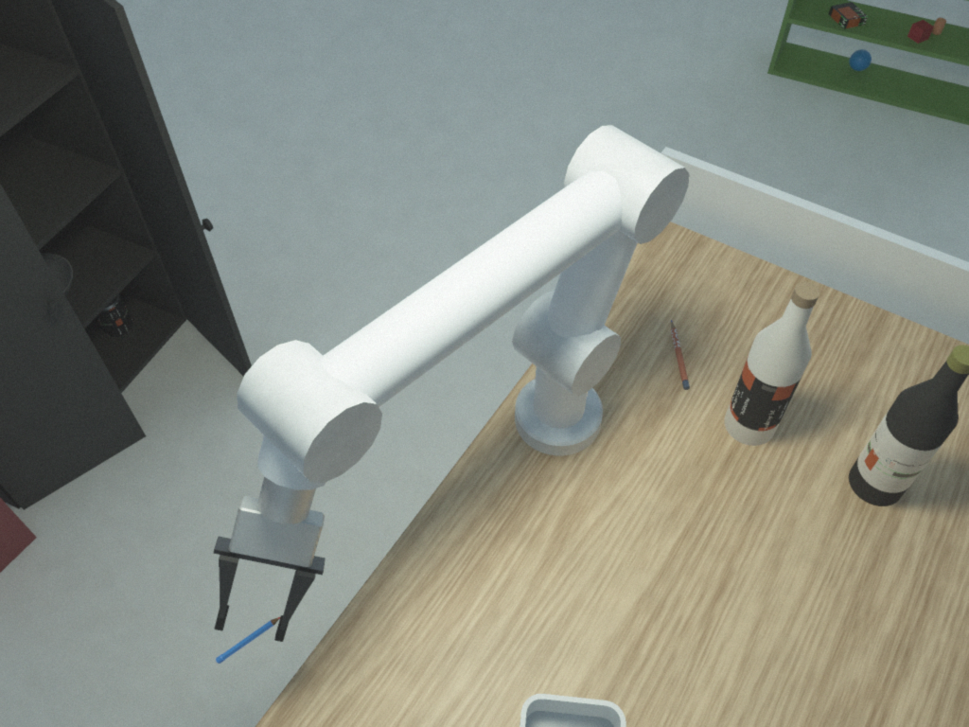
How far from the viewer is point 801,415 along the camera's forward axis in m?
1.335

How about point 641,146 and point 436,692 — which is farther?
point 436,692

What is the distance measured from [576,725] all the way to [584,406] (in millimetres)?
434

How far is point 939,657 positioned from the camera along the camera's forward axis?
1112mm

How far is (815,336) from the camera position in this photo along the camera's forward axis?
1.427 m

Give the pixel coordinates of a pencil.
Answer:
(246, 640)

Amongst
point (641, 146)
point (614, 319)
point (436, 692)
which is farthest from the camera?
point (614, 319)

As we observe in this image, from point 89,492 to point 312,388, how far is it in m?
1.362

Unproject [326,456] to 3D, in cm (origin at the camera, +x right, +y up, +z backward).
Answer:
(-15.3, -9.0, -85.1)

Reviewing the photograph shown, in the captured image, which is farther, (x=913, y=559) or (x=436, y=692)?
(x=913, y=559)

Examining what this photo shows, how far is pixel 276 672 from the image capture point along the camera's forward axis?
1.722 metres

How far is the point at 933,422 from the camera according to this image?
1084 millimetres

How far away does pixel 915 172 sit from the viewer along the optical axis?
8.537 ft

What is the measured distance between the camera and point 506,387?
213.5 cm

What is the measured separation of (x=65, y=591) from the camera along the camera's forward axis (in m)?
1.825

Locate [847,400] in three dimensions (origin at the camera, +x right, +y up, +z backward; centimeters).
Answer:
(55.9, -5.8, -135.0)

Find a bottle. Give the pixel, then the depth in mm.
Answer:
[772,371], 1163 mm

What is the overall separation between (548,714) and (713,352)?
630 millimetres

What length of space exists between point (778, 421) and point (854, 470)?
12.4cm
